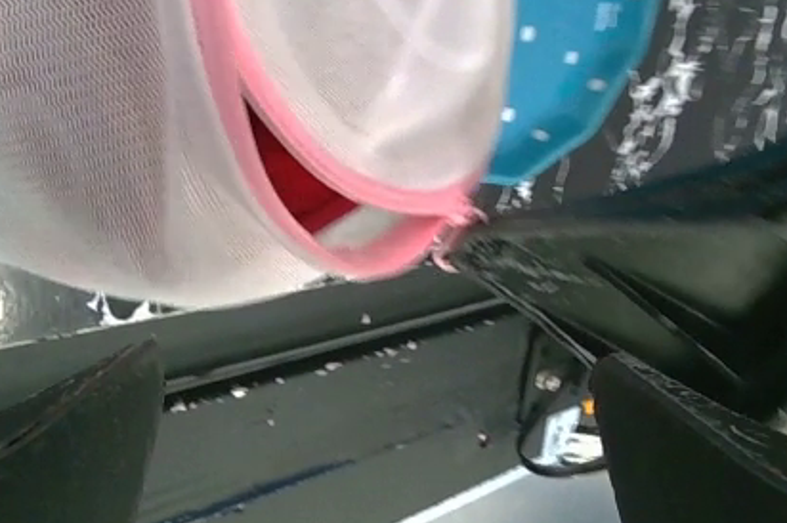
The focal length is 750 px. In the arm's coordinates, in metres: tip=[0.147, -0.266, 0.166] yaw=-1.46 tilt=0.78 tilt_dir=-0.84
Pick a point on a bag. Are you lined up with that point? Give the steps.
Bag: pixel (37, 2)
Where the gripper would land if lowered straight down: (105, 175)
Offset right in the picture ≈ -0.045 m
Offset up in the picture ≈ 0.070 m
Picture right, in the arm's axes = (cos(yaw), sin(yaw)) = (cos(-1.46), sin(-1.46)) = (0.111, -0.994)
Picture up, in the arm's axes = (-sin(yaw), cos(yaw)) = (0.994, 0.111)
Move = offset right × picture right + offset up × picture up = -0.045 × (0.111, -0.994) + 0.070 × (0.994, 0.111) = (0.065, 0.052) m
Target = tip + move = (0.147, -0.266) + (0.065, 0.052) = (0.212, -0.214) m
Distance to move = √(0.065² + 0.052²) = 0.083 m
Lined up (within 0.02 m)? 0.083 ≥ 0.02, so no
